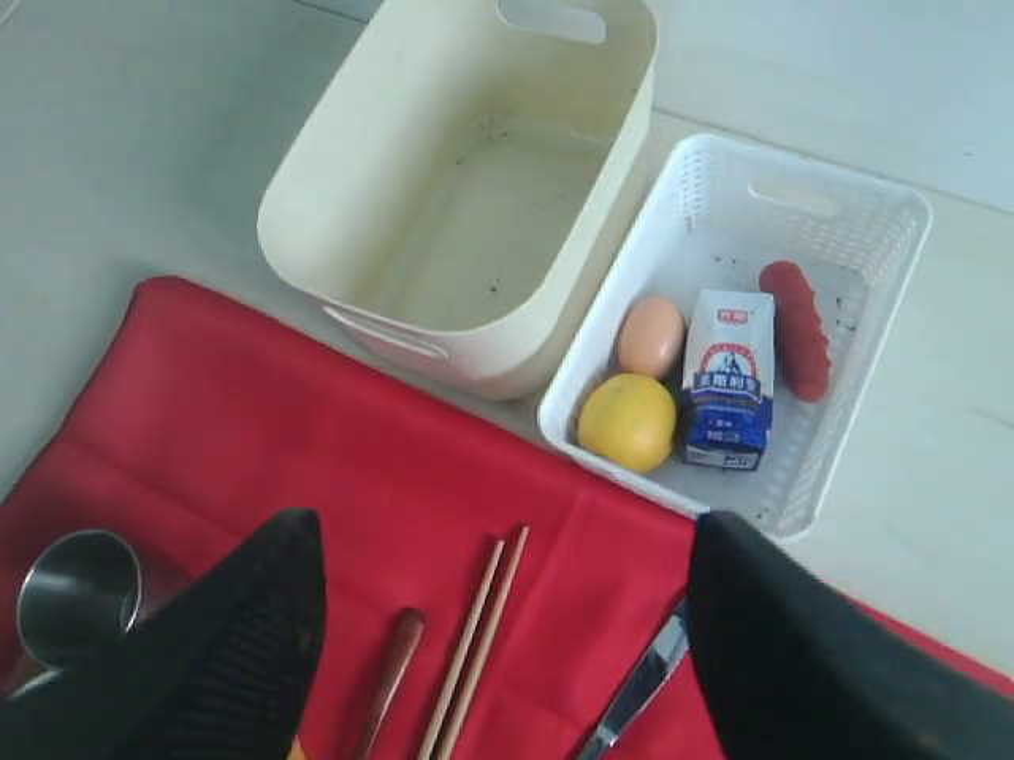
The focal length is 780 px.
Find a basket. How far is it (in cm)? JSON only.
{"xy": [734, 206], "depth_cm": 51.2}
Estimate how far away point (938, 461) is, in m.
0.462
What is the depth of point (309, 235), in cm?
48.8
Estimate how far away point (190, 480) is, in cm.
53.9
